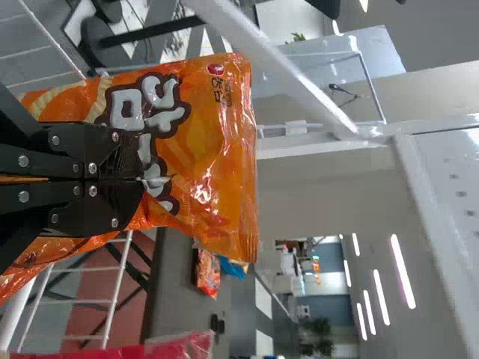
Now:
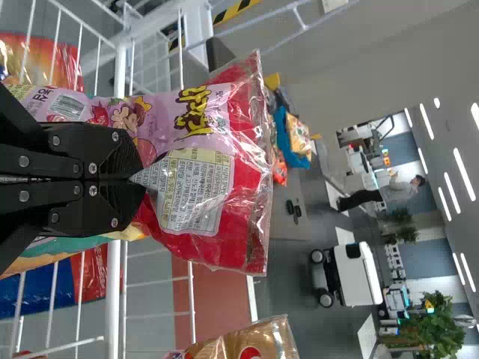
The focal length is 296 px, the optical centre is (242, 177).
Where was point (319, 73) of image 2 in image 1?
[270, 188]
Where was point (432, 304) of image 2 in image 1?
out of view
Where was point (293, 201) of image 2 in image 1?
[218, 315]
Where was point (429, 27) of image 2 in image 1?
[369, 177]
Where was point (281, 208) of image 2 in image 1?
[205, 323]
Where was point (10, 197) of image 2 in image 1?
on the gripper
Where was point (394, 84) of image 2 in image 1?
[334, 214]
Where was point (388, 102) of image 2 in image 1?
[327, 228]
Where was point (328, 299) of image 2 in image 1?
out of view
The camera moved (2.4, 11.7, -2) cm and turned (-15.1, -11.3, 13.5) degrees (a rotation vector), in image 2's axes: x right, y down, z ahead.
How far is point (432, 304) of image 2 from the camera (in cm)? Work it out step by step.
In image 1: out of view, so can't triangulate
Depth: about 699.3 cm
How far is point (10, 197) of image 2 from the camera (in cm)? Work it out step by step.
In image 1: it moves with the camera, so can't triangulate
Depth: about 9.4 cm
